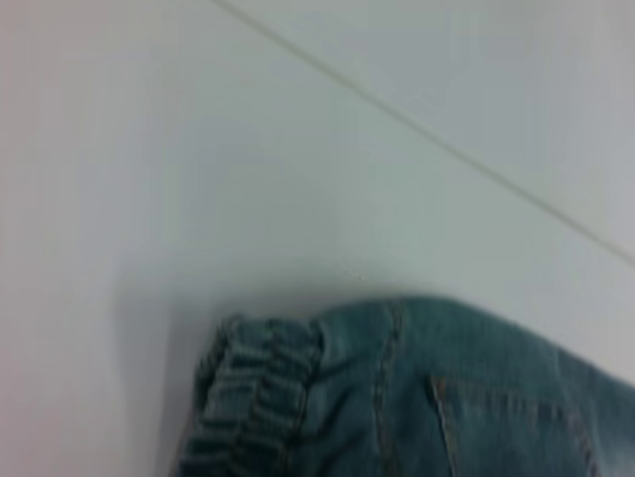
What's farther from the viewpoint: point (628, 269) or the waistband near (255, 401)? point (628, 269)
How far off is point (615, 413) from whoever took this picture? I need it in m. approximately 0.436 metres
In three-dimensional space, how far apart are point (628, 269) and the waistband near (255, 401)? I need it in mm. approximately 379 millimetres
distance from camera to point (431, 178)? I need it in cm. approximately 42.5 centimetres
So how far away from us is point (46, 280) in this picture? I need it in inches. approximately 9.7 inches
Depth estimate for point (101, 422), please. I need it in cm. approximately 23.9 centimetres
